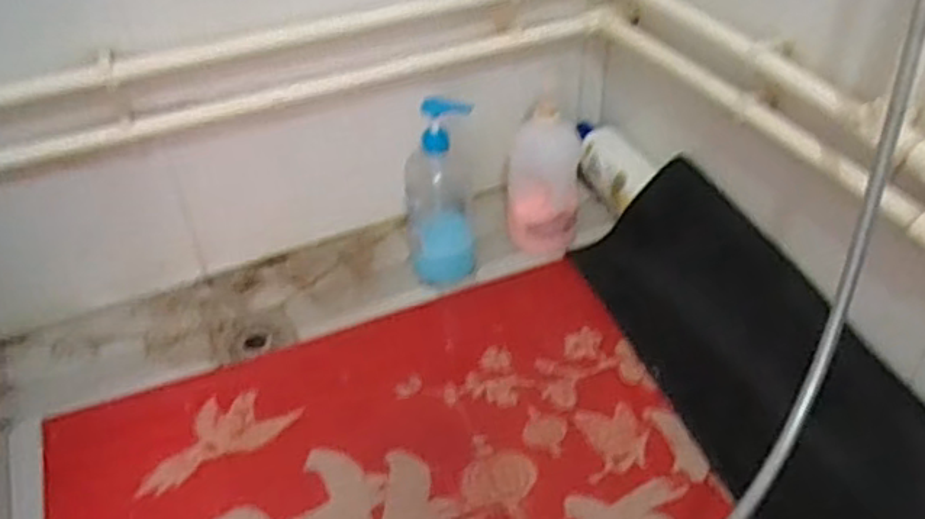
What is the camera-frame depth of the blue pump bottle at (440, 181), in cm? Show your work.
Edges: (438, 96), (442, 288)
Actual span parallel to the image plane ≈ 25.8 cm
Span in the image = √((442 − 438)² + (288 − 96)²) = 192 px
Focal length ≈ 810 px
Depth = focal length × actual span ÷ span in the image = 810 × 25.8 ÷ 192 = 108.8 cm
